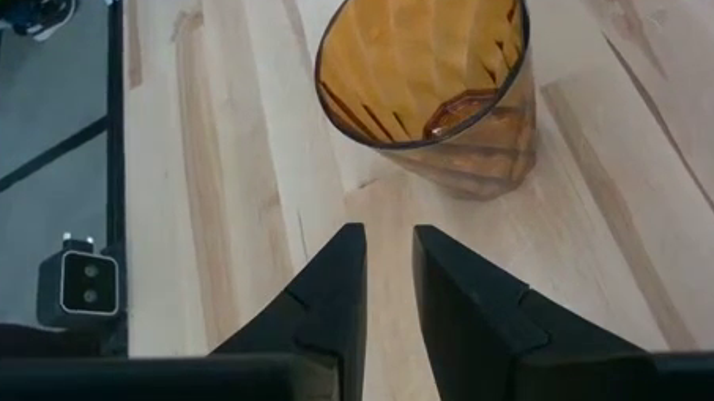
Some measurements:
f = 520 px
How long is a straight line from the fingertips to the amber cup at pixel (423, 57), in centimetres?
I'd put it at 17.7 centimeters.
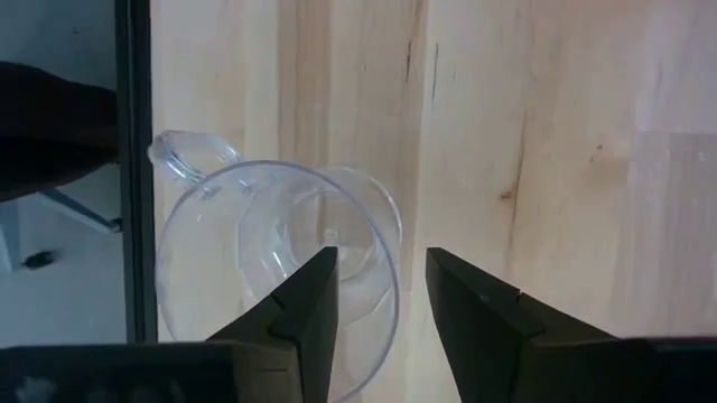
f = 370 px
How long is a straight line from the fingertips to the black bar at pixel (126, 17), in centimetres?
I'd put it at 19.1 centimeters.
